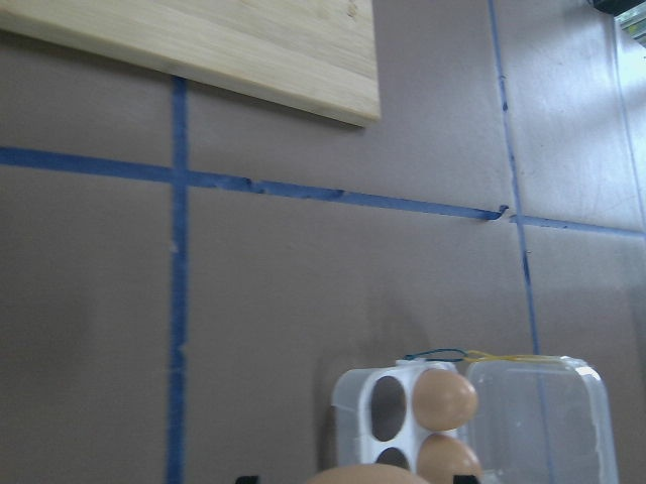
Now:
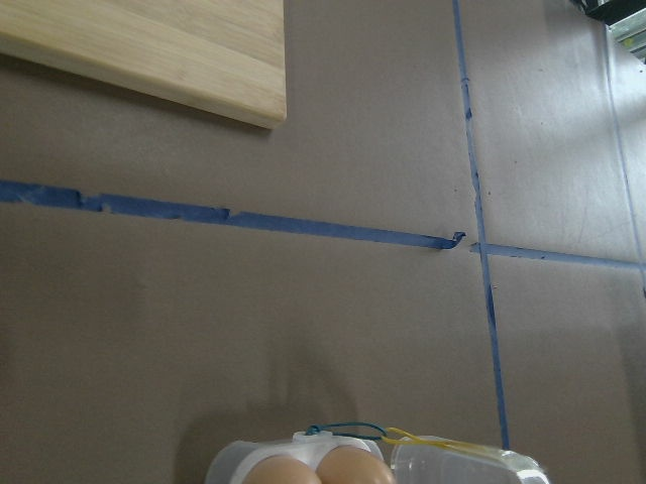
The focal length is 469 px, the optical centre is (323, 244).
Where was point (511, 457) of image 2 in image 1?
[567, 359]
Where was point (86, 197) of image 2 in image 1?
[254, 183]
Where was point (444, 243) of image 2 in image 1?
[491, 215]
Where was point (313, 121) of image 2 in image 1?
[392, 118]
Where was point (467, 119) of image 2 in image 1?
[504, 111]
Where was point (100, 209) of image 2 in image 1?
[262, 191]
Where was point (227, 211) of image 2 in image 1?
[340, 191]
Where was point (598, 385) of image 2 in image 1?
[611, 336]
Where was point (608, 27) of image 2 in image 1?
[615, 19]
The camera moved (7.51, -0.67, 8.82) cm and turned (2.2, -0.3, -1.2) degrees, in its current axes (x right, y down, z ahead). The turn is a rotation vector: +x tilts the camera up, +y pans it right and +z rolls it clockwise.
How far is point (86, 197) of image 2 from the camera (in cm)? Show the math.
Match in image 1: (254, 183)
Lens distortion: small
With the camera's turn undone = (254, 183) rotated by (-2.2, 0.3, 1.2) degrees = (258, 200)
Shift in x = 258 − 86 = 172 px
Pixels from centre = 258 − 323 = -65 px
Depth = (focal length × move right − pixels from centre × move ahead) / shift = (469 × 7.51 − (-65) × 8.82) / 172 = (3522.19 − (-573.3)) / 172 = 4095.49 / 172 = 23.8 cm
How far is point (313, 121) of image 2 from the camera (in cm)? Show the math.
Match in image 1: (392, 118)
Lens distortion: small
With the camera's turn undone = (392, 118) rotated by (-2.2, 0.3, 1.2) degrees = (396, 139)
Shift in x = 396 − 313 = 83 px
Pixels from centre = 396 − 323 = 73 px
Depth = (focal length × move right − pixels from centre × move ahead) / shift = (469 × 7.51 − 73 × 8.82) / 83 = (3522.19 − 643.86) / 83 = 2878.33 / 83 = 34.7 cm
